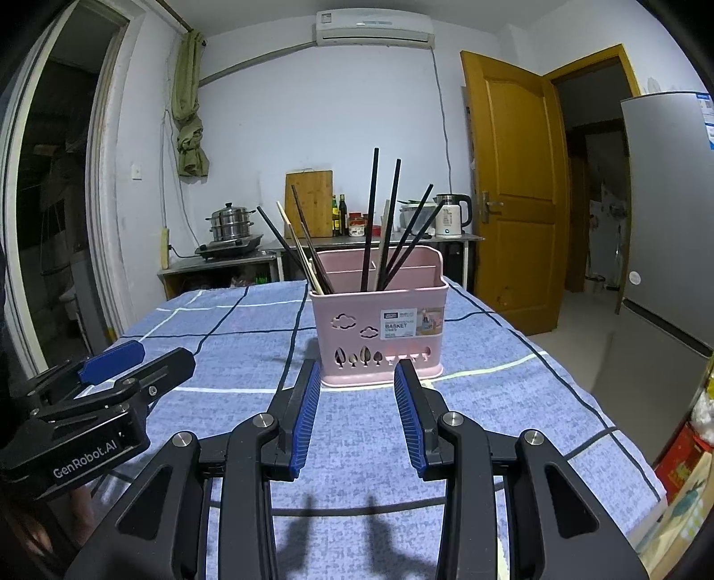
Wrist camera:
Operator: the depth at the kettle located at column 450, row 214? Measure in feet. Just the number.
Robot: 4.3
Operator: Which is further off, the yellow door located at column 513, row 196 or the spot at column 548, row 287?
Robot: spot at column 548, row 287
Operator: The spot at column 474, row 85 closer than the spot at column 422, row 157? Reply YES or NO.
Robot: YES
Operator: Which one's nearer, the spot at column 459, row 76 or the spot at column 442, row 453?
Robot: spot at column 442, row 453
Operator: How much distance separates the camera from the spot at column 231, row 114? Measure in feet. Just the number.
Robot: 4.7
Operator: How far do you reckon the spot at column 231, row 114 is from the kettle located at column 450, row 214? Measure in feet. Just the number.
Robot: 5.2
